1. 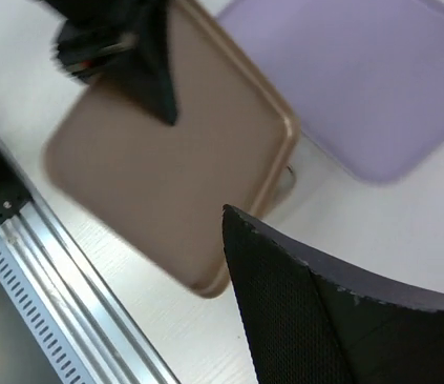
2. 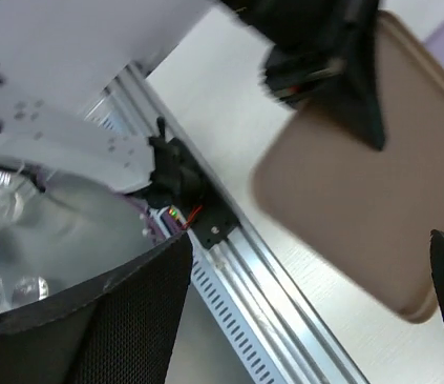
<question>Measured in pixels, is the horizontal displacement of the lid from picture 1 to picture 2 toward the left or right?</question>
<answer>right</answer>
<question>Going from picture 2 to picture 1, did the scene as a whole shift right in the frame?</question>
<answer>no</answer>
